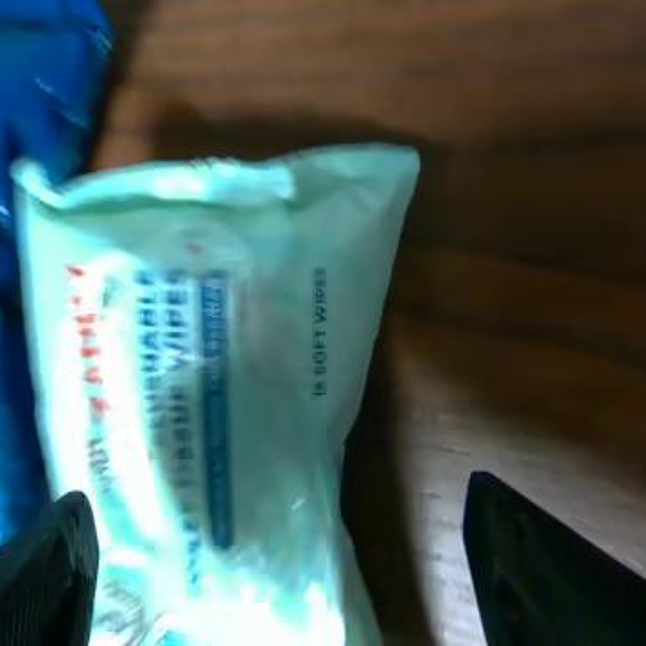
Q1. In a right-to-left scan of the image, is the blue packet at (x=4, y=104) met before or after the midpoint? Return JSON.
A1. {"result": "after"}

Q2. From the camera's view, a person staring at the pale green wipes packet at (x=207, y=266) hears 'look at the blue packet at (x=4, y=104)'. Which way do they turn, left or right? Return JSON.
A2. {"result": "left"}

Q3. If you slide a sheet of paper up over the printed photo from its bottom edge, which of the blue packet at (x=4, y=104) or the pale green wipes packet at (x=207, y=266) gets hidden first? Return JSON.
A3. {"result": "the pale green wipes packet"}

